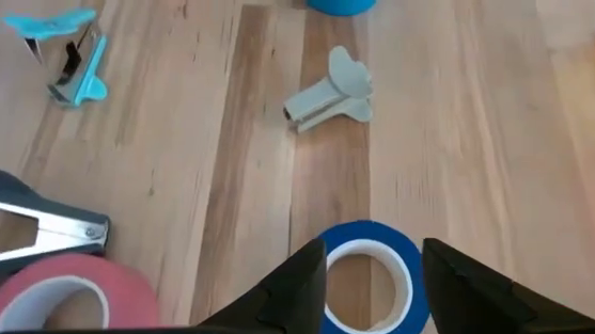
If I slice the image with a vertical cut through the gripper, which piece, right or left, would not contain the dark staple remover near (x=46, y=218)?
right
If you stood behind the camera looking the way it points, which hand would be on the side of the dark staple remover near (x=46, y=218): left or right?
left
